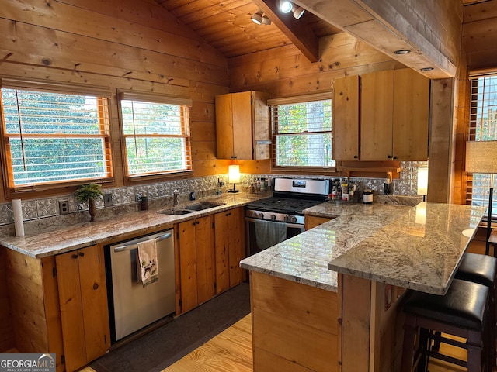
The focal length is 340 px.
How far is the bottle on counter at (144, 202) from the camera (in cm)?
356.8
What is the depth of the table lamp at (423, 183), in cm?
312.3
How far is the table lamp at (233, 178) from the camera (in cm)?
446.9
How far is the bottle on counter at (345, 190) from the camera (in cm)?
369.9
